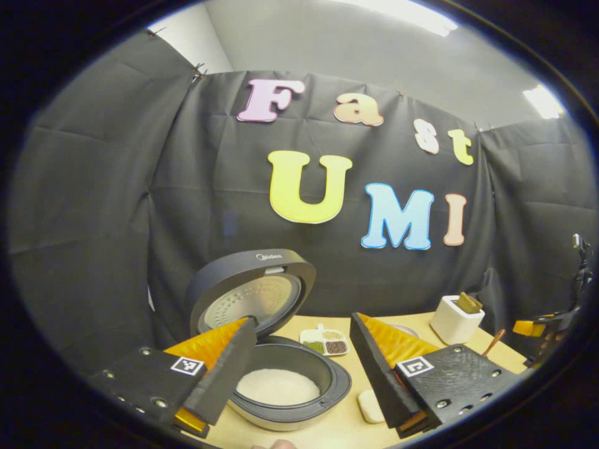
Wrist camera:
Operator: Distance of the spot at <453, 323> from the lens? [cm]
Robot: approx. 51.2 cm
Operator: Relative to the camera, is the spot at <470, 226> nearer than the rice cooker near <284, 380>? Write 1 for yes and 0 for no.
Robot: 0
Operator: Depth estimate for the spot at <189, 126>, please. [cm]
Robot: approx. 77.1 cm
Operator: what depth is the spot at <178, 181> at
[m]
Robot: approx. 0.782 m
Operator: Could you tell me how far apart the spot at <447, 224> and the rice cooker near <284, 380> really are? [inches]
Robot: approx. 43.2 in
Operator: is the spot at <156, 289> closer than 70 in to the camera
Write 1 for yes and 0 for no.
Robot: 1
